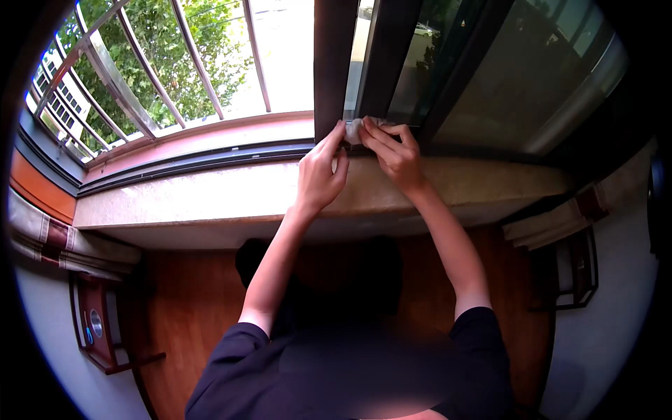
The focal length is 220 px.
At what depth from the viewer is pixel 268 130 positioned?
506 mm

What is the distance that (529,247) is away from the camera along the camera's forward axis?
878 mm

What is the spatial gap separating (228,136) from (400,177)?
17.39 inches

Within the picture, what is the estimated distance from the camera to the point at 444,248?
0.387 m

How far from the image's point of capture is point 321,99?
355 millimetres

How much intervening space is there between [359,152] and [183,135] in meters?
0.517

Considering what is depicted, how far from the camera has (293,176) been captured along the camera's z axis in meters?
0.445

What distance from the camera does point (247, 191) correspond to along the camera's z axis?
42.9cm

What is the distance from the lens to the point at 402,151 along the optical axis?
14.13 inches

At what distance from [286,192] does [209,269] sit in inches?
31.53

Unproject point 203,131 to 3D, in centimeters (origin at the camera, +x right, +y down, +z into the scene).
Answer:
(-38.5, -21.5, 50.4)

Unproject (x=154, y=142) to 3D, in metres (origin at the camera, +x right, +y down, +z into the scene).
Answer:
(-0.593, -0.206, 0.483)

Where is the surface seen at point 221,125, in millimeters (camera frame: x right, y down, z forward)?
(-327, -227, 516)

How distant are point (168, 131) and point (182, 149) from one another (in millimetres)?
100

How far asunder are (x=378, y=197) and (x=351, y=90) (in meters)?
0.225

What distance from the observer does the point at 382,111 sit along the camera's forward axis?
0.361 metres

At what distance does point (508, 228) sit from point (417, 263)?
544mm

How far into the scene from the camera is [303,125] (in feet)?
1.670
